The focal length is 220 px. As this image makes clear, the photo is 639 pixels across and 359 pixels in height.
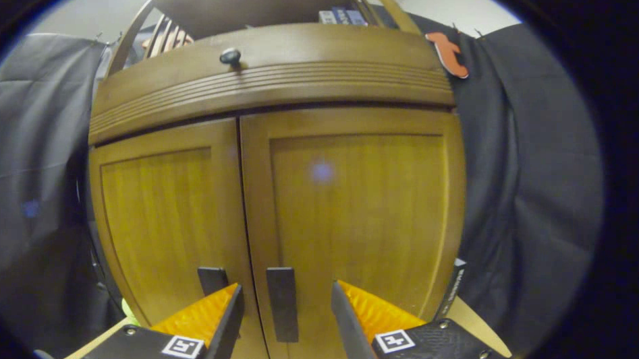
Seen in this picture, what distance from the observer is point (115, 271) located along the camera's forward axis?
0.648 ft

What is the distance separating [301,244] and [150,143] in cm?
23.2

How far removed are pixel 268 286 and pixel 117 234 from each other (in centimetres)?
24.1

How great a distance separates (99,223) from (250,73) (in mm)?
332

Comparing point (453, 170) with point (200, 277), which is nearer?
point (200, 277)

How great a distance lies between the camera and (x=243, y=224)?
0.714 ft

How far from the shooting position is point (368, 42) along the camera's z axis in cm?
22.3

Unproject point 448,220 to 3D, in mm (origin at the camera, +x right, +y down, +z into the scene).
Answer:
(169, 54, 240)

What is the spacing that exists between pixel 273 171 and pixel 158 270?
22.7cm

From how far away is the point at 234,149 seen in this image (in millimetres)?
212

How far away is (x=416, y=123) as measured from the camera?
0.745 ft

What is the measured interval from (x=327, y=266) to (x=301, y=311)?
0.087 m

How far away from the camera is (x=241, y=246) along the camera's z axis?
0.218m

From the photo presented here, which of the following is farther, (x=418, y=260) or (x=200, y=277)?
(x=418, y=260)

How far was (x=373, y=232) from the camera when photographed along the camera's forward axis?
0.231 m

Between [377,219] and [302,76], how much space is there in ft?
0.647

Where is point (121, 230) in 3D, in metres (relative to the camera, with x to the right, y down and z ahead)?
(-0.275, 0.076, 0.201)

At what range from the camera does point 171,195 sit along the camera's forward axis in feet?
0.684

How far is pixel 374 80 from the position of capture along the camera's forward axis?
22.1 cm

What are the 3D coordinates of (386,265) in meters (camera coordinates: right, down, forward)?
(0.085, 0.115, 0.235)
